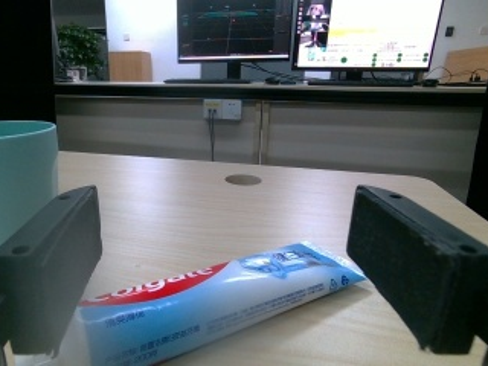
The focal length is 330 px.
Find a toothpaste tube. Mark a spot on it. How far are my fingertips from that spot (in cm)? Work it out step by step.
Where the fingertips would meet: pixel (222, 202), depth ≈ 11.2 cm
Toothpaste tube: pixel (136, 325), depth ≈ 14.8 cm
Forward = object depth - fingertip depth = 14.8 - 11.2 = 3.6 cm
Right of the fingertips ≈ -3.5 cm
Down from the fingertips ≈ 5.7 cm
Distance = √(forward² + right² + down²) = √(3.6² + (-3.5)² + 5.7²) = 7.6 cm
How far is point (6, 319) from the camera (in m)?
0.062
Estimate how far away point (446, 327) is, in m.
0.061
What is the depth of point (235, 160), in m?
1.538
